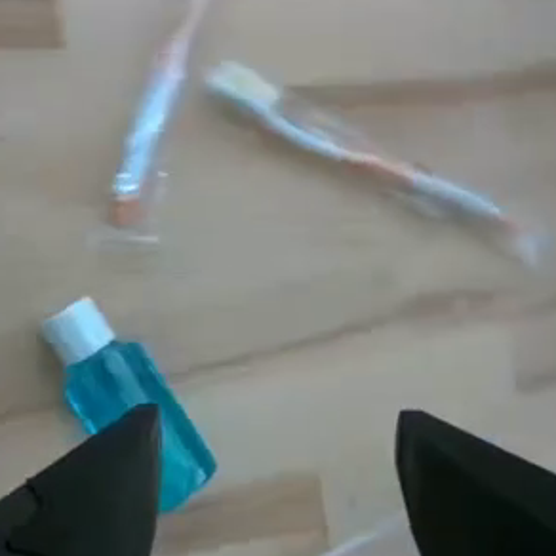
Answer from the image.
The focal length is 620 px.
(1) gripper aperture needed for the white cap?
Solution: 2.3 cm
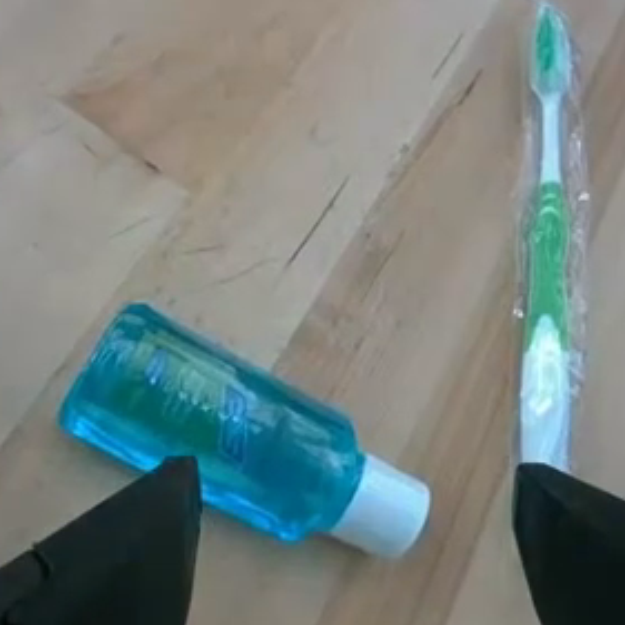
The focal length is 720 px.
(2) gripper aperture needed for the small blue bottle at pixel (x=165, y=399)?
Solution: 3.3 cm
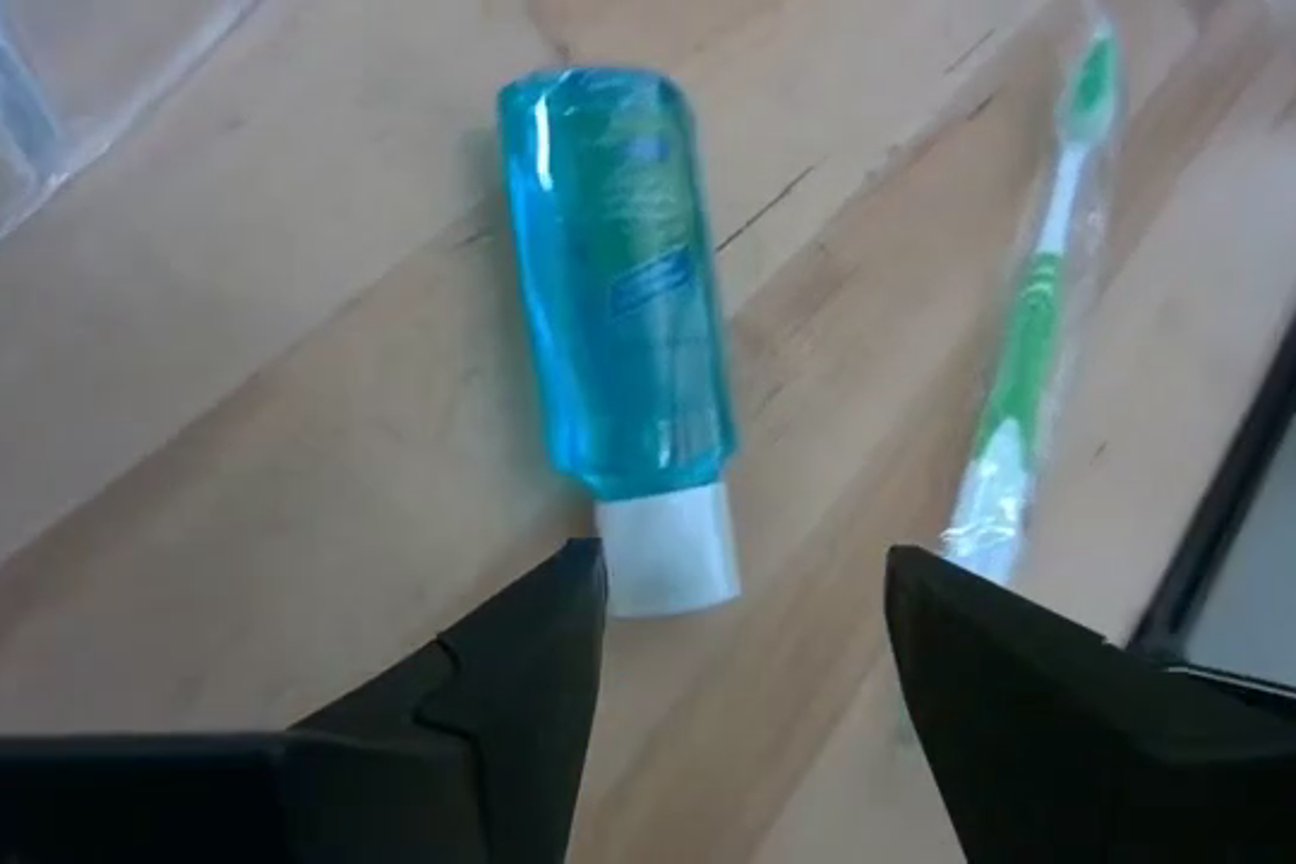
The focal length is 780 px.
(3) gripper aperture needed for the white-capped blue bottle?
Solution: 3.1 cm
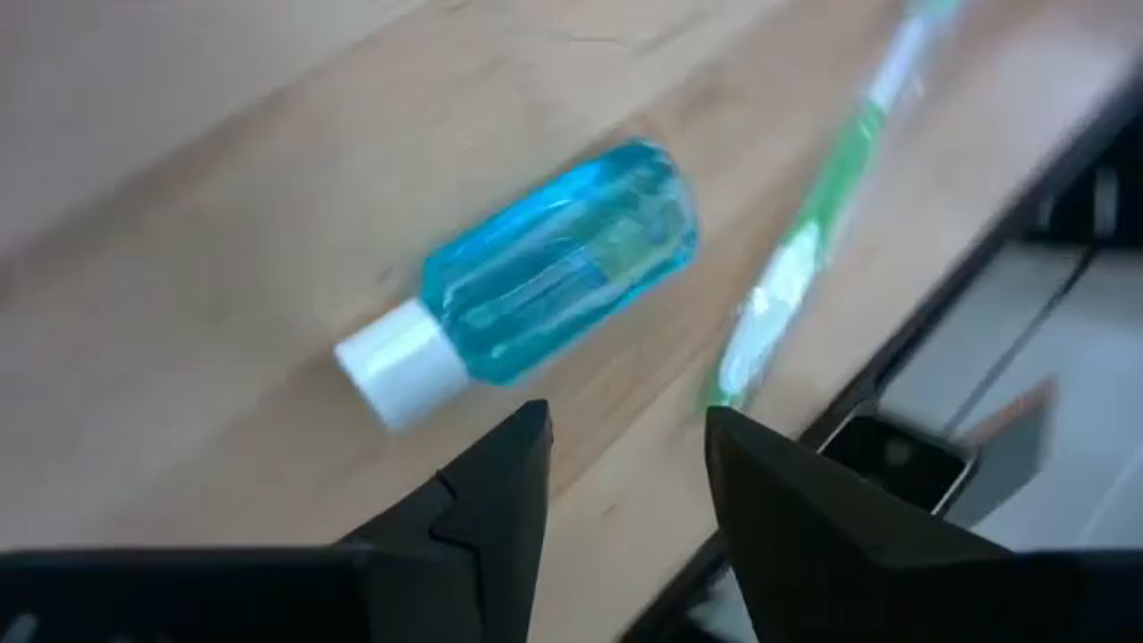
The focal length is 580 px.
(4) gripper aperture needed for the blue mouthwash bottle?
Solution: 3.4 cm
